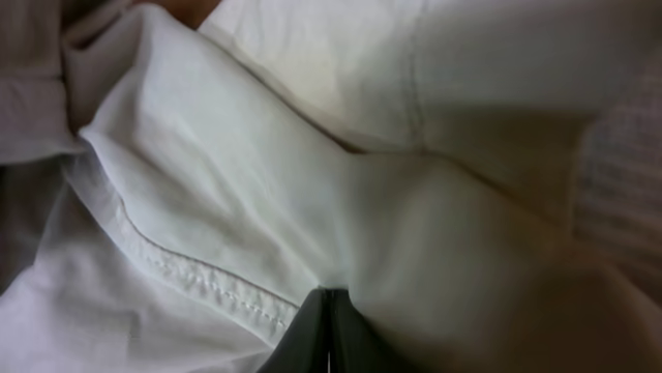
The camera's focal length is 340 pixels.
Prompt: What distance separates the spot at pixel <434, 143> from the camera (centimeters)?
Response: about 10.5 centimeters

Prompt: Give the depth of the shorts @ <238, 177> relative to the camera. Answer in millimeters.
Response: about 126 millimeters

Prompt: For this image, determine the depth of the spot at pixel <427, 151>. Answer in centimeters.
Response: about 10.6 centimeters

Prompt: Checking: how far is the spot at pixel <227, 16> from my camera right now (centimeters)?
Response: about 13.8 centimeters

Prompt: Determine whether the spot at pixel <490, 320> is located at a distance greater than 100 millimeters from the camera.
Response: no

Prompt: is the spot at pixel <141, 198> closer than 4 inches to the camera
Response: no

